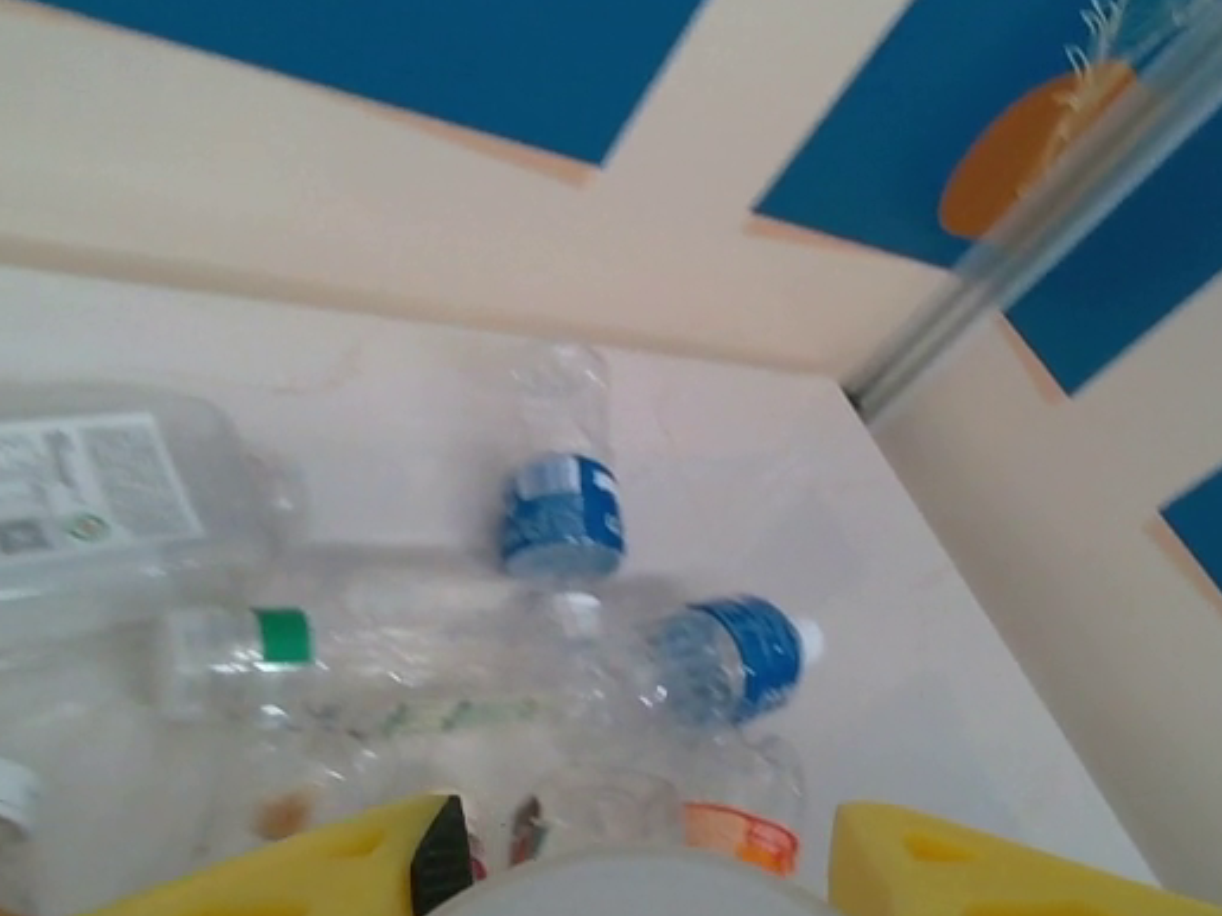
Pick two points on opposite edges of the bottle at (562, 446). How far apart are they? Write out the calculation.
Physical size ~ 12.7 cm
Edges: (562, 345), (562, 584)
Size in the image = 584 - 345 = 239 px
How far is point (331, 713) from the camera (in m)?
0.345
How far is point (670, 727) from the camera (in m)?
0.432
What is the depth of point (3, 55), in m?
0.367
